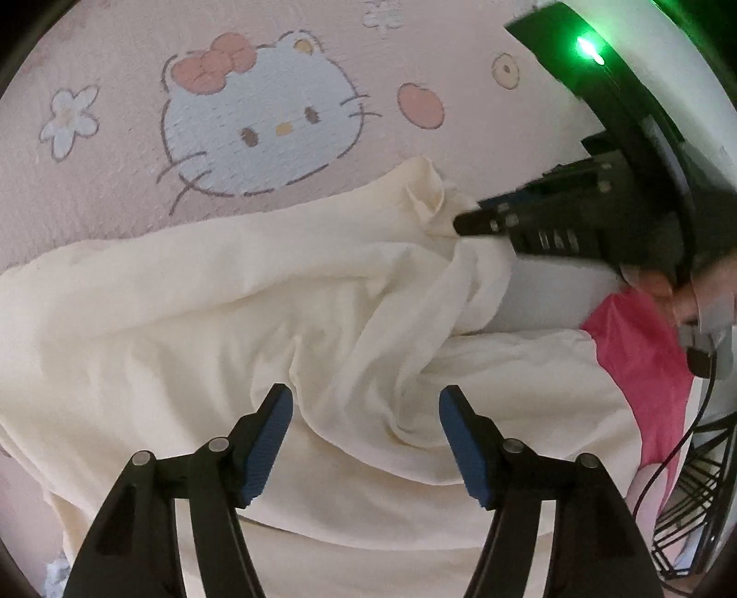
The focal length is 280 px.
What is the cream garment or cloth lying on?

A pale pink sheet with a cartoon print

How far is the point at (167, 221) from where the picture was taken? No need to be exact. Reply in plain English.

That's 6 in.

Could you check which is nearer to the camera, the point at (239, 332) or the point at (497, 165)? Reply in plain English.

It's the point at (239, 332).

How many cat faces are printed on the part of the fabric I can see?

There is one cat face printed on the fabric.

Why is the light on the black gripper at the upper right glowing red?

The light on that gripper is actually glowing green, not red.

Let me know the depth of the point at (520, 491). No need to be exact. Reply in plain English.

The depth is 2 in.

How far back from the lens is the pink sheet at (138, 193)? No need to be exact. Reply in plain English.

5 in, roughly.

